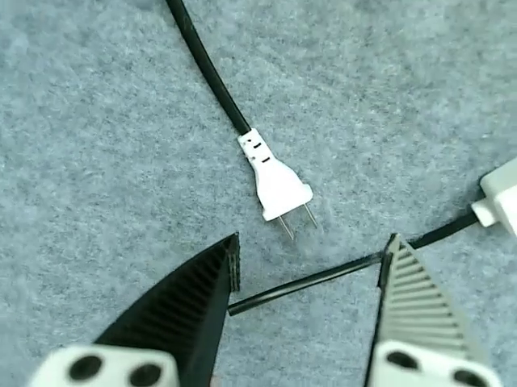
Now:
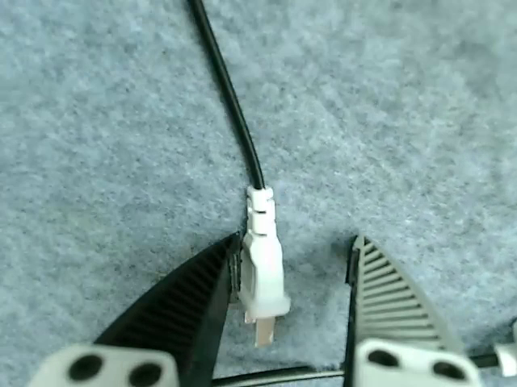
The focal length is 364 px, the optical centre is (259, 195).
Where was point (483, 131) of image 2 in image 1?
[385, 36]
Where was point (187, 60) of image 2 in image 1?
[166, 61]
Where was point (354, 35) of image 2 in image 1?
[264, 3]
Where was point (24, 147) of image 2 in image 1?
[85, 155]
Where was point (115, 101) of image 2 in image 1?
[131, 105]
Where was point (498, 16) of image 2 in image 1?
out of view
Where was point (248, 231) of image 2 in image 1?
[246, 168]
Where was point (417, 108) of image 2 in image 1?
[329, 38]
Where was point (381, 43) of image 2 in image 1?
[286, 3]
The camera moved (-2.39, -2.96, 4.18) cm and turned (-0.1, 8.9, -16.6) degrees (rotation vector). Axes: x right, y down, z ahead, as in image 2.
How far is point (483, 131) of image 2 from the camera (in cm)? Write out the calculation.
Match in image 1: (385, 36)
Lens distortion: small
Without the rotation = (385, 36) rotated by (0.1, -8.9, 16.6) degrees = (363, 76)
Disparity in x = 363 − 483 = -120 px
Pixels from centre = 363 − 259 = 104 px
Depth = (focal length × move right − pixels from centre × move ahead) ÷ disparity = (364 × (-2.39) − 104 × 4.18) ÷ (-120) = (-869.96 − 434.72) ÷ (-120) = -1304.68 ÷ (-120) = 10.9 cm
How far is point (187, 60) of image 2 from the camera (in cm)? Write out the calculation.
Match in image 1: (166, 61)
Lens distortion: small
Without the rotation = (166, 61) rotated by (0.1, -8.9, 16.6) degrees = (149, 24)
Disparity in x = 149 − 187 = -38 px
Pixels from centre = 149 − 259 = -110 px
Depth = (focal length × move right − pixels from centre × move ahead) ÷ disparity = (364 × (-2.39) − (-110) × 4.18) ÷ (-38) = (-869.96 − (-459.8)) ÷ (-38) = -410.16 ÷ (-38) = 10.8 cm
